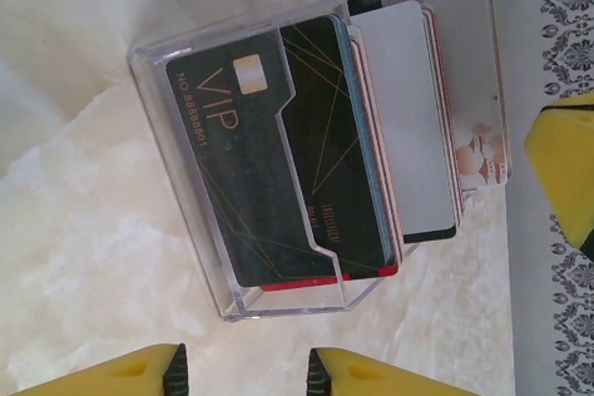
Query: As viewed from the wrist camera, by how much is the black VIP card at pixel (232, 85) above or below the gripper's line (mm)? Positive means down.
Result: -33
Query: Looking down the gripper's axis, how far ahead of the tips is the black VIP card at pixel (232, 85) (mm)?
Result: 84
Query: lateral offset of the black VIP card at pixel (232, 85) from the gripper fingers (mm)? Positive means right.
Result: -5
